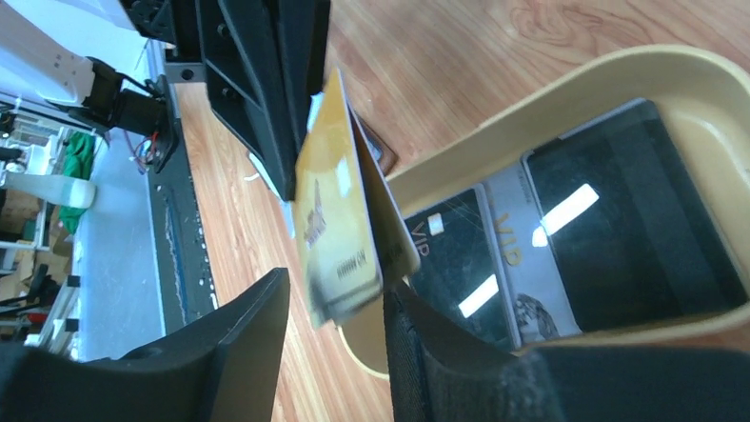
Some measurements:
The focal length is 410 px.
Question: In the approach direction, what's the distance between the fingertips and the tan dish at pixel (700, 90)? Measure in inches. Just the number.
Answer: 2.1

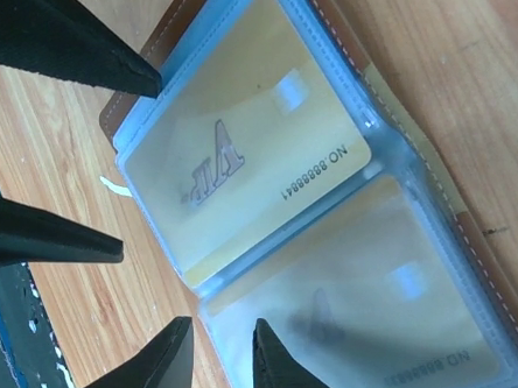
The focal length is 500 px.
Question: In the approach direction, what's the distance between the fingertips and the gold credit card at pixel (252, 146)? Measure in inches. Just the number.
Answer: 1.4

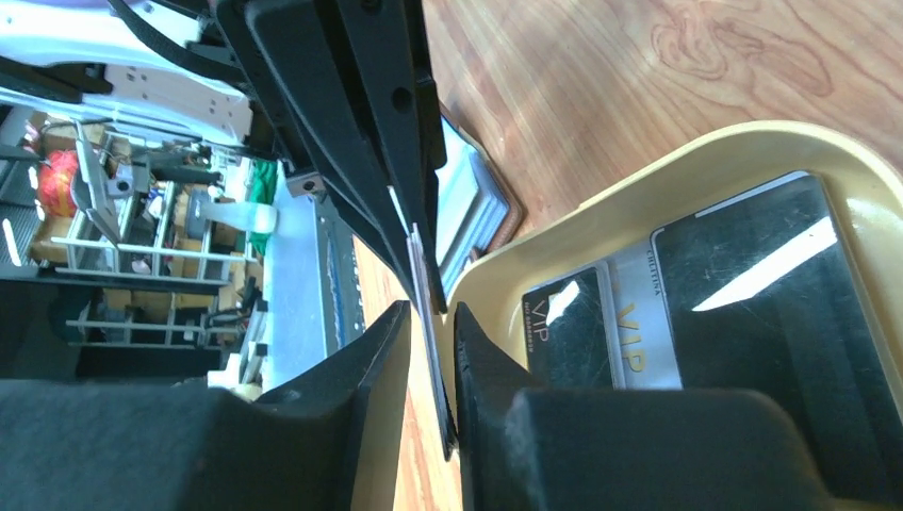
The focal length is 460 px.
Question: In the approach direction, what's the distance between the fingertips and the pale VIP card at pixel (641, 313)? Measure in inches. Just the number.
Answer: 0.6

